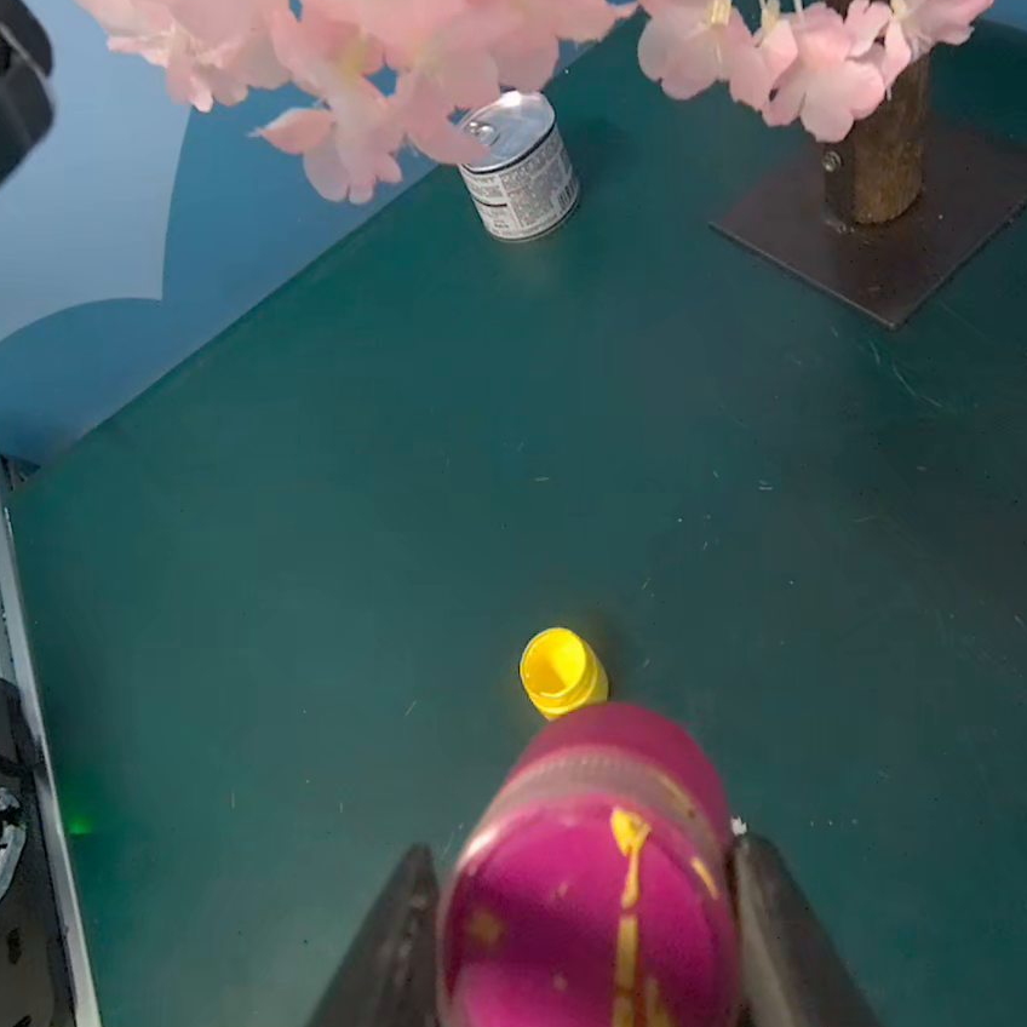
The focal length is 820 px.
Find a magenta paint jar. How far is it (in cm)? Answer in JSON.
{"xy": [587, 924], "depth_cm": 8.2}
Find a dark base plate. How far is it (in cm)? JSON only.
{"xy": [887, 263], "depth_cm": 46.4}
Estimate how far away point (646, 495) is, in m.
0.429
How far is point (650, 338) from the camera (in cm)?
49.2
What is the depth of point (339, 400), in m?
0.546
